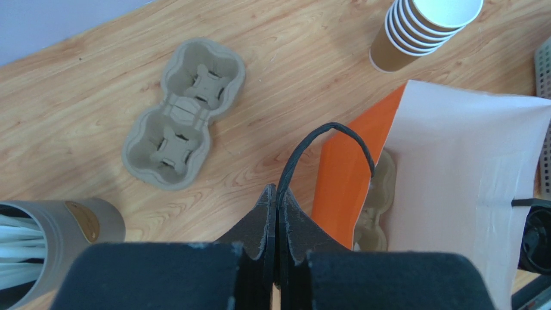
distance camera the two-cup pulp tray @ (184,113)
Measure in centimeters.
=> 37 centimeters
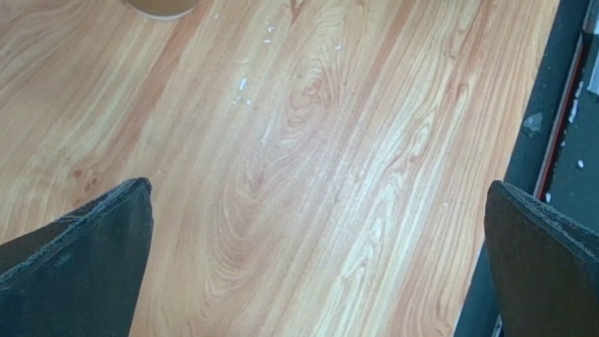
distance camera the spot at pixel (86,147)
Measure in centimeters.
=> 40 centimeters
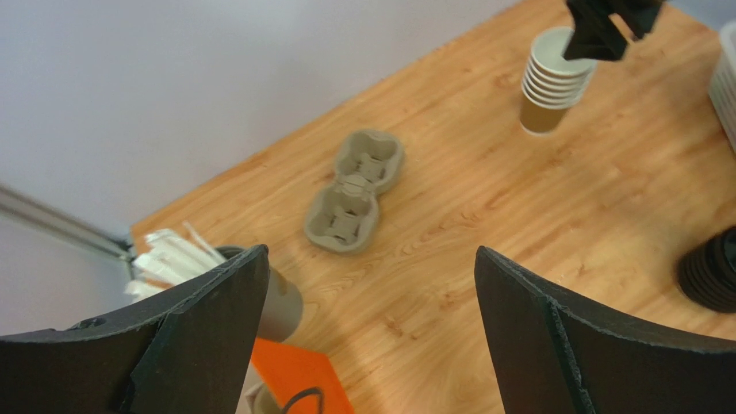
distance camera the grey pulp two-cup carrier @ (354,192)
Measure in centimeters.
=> 58 centimeters
